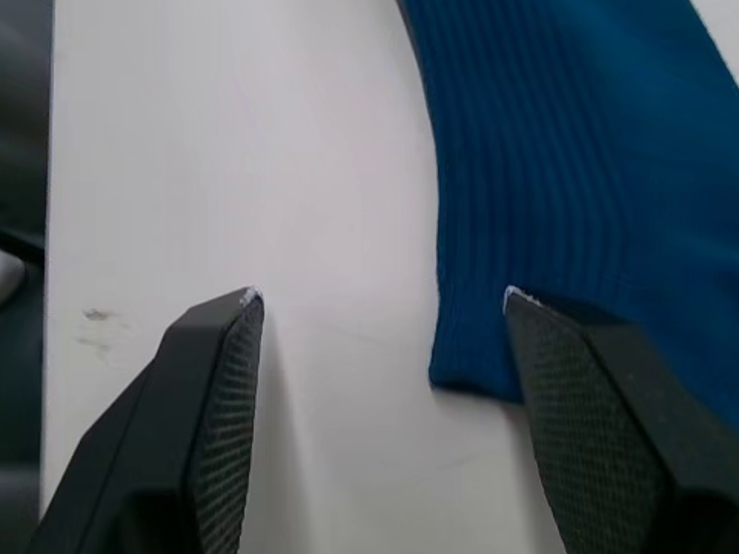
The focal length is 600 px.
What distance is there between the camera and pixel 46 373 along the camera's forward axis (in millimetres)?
107

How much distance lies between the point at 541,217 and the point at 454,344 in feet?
0.105

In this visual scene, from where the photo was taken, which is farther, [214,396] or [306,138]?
[306,138]

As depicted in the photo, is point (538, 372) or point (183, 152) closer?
point (538, 372)

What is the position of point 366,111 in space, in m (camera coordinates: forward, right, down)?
(0.131, -0.001, -0.037)

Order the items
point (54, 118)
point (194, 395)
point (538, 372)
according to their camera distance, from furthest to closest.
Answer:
1. point (54, 118)
2. point (538, 372)
3. point (194, 395)

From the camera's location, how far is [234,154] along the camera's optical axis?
126 mm

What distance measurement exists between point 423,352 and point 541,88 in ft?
0.218

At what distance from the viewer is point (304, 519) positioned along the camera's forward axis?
0.102m

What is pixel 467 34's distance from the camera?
0.139 meters

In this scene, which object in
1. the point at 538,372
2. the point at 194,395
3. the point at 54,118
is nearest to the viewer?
the point at 194,395

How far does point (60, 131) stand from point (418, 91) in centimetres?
7.9

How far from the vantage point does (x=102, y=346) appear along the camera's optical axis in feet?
0.358

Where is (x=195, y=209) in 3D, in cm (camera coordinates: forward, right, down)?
(12.1, -3.6, -1.4)

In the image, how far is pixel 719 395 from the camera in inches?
4.30

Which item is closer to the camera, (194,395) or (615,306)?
(194,395)

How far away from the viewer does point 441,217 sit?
122 mm

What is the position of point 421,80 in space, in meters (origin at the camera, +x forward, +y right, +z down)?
(0.135, 0.012, -0.045)

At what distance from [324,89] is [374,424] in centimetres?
7.3

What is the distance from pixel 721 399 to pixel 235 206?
97mm

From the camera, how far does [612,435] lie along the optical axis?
0.225ft

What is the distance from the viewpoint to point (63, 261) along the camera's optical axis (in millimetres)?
114

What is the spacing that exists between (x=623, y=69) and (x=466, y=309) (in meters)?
0.069
